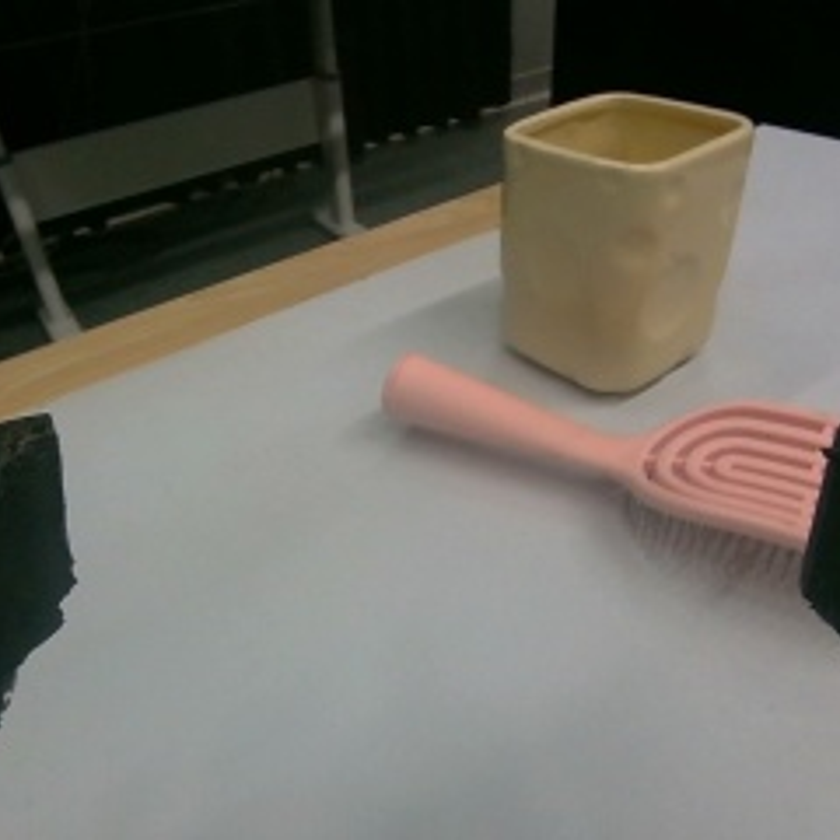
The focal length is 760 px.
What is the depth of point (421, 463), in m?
0.329
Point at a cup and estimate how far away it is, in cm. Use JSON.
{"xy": [593, 295], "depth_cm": 32.2}
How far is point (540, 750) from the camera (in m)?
0.224
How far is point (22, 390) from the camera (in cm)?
43.5
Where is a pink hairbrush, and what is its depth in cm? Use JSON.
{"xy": [722, 467], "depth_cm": 26.7}
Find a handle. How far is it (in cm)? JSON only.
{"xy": [439, 400], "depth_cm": 31.6}
